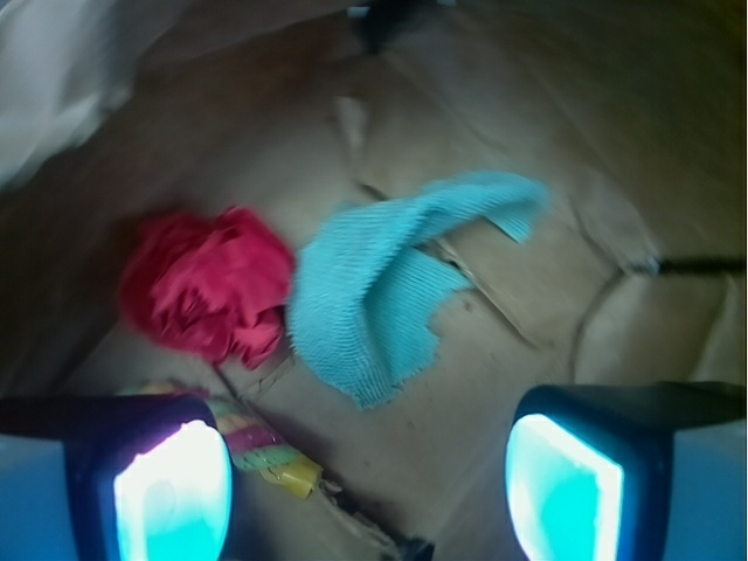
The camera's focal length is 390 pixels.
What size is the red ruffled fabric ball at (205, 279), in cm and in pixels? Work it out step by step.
Actual size ≈ 5.2 cm
Endpoints: (193, 354), (216, 217)
Size in the image = √((216 - 193)² + (354 - 217)²) = 139 px
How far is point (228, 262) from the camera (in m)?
0.124
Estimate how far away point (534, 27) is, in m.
0.128
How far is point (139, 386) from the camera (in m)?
0.158
